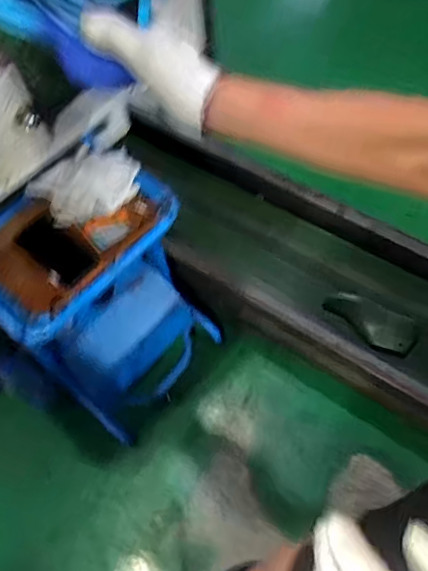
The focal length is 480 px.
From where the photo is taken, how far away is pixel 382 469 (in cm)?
127.0

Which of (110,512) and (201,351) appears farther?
(201,351)

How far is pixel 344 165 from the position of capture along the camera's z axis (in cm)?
46.1

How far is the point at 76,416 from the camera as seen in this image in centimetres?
134.8

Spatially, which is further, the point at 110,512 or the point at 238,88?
the point at 110,512

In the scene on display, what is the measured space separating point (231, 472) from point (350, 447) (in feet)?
1.05

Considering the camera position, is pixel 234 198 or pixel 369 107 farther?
pixel 234 198

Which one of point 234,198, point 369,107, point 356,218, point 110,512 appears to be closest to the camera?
point 369,107

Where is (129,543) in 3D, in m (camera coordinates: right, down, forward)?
(-0.200, 0.610, 1.205)

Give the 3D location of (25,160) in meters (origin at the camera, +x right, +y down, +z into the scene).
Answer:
(-0.246, -0.164, 0.625)

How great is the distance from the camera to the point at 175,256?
4.233ft

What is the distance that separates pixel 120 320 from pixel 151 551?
21.54 inches

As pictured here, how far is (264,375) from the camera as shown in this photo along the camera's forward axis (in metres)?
1.41

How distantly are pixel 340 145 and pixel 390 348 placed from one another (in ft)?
2.91

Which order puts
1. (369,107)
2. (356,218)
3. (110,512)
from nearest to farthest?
1. (369,107)
2. (110,512)
3. (356,218)

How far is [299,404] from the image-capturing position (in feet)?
4.49

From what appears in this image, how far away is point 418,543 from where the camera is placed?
0.33 metres

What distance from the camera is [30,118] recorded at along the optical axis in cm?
59.8

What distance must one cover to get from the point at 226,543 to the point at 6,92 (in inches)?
43.48

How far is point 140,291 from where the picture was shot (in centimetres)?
127.5

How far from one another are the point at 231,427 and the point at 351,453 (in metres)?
0.32

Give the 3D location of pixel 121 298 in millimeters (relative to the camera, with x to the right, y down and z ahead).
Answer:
(-234, 33, 1239)

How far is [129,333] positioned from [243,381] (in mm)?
373
